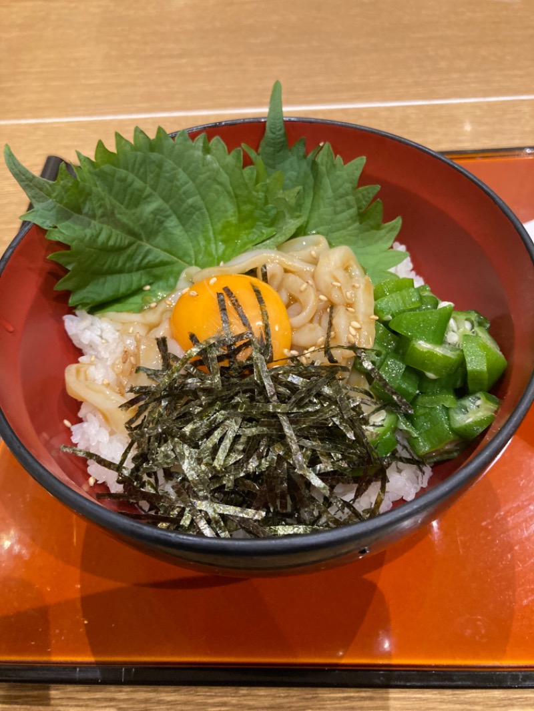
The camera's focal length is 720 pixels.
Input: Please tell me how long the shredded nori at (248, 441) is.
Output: about 9.0 centimetres
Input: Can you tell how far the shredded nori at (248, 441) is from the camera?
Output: about 18.8 centimetres
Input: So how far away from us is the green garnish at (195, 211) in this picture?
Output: about 23.6 centimetres
